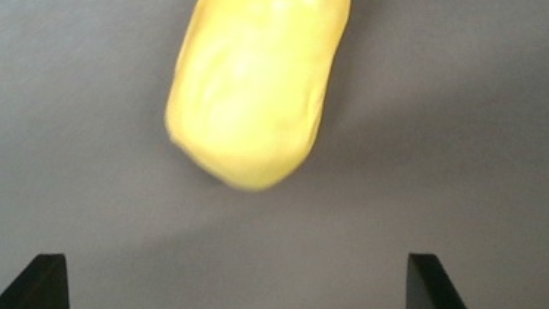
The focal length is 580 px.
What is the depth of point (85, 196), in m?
0.256
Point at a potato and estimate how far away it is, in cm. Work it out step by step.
Location: (272, 12)
Endpoints: (184, 40), (327, 78)
Apparent size = √((327 - 184)² + (78 - 40)²) = 148 px
Real size ≈ 5.6 cm
Depth = focal length × real size / apparent size = 580 × 5.6 / 148 = 21.9 cm
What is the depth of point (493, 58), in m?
0.237
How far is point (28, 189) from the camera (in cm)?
25.7
